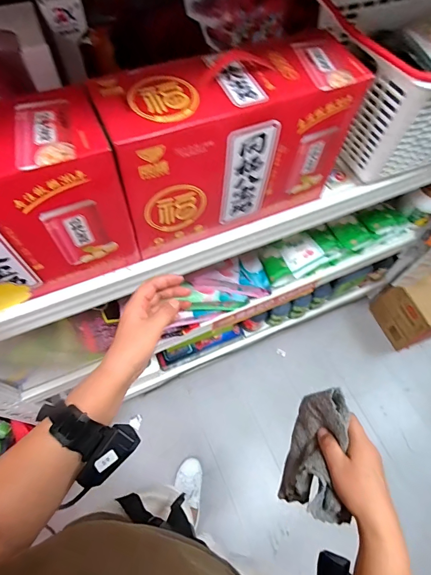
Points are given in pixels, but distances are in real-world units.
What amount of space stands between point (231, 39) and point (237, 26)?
0.83 inches

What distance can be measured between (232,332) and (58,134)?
0.943 meters

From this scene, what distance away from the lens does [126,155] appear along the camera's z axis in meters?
0.399

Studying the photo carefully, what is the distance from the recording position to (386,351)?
4.690ft

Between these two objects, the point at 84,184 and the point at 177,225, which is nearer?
the point at 84,184

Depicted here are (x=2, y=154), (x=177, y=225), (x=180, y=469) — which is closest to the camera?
(x=2, y=154)

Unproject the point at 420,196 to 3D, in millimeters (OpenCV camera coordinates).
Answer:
(577, -256, 968)

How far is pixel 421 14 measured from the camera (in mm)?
595

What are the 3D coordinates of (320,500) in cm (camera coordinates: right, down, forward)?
(12.1, 24.7, 39.8)

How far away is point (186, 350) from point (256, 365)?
327 mm

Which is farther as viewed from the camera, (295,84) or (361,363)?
(361,363)

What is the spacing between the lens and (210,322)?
0.938 meters

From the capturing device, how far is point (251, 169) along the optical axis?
1.650 feet

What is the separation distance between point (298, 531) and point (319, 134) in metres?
1.185

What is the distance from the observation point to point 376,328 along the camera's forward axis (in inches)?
56.72

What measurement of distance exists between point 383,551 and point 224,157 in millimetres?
479

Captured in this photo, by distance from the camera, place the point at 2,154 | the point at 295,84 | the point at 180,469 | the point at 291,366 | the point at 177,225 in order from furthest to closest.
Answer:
the point at 291,366 → the point at 180,469 → the point at 177,225 → the point at 295,84 → the point at 2,154

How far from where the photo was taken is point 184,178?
0.467 metres

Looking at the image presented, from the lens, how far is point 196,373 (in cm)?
133.3

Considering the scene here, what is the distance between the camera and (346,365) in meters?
1.413

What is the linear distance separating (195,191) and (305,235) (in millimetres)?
528

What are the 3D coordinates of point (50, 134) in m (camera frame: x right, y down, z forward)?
(-0.184, -0.171, 0.383)
